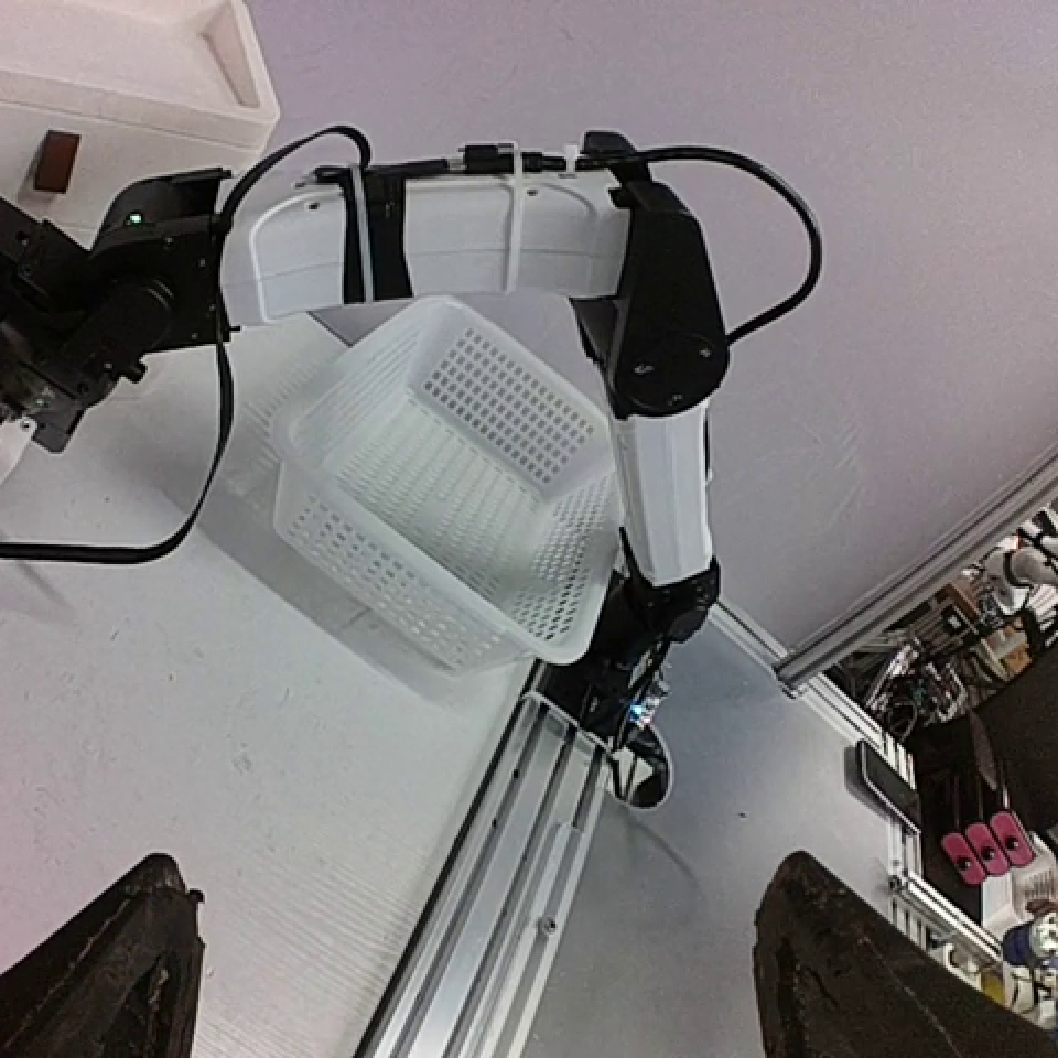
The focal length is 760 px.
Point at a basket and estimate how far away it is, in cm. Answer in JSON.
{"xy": [448, 486], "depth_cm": 70.1}
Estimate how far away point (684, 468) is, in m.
0.46
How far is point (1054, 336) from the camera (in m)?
0.56
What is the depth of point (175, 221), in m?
0.28
